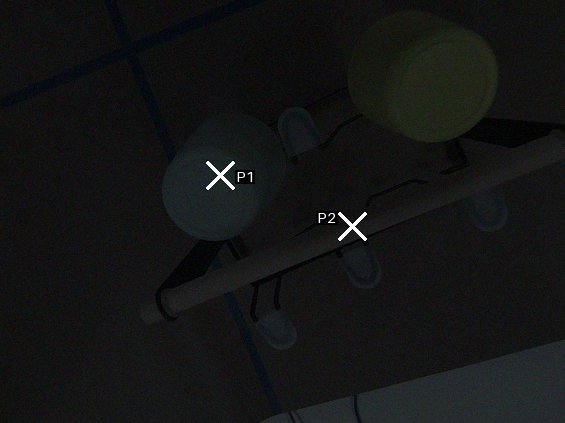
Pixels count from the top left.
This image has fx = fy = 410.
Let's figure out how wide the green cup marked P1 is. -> About 5.9 centimeters
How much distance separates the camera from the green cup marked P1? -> About 23.0 centimeters
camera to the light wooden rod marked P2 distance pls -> About 20.9 centimeters
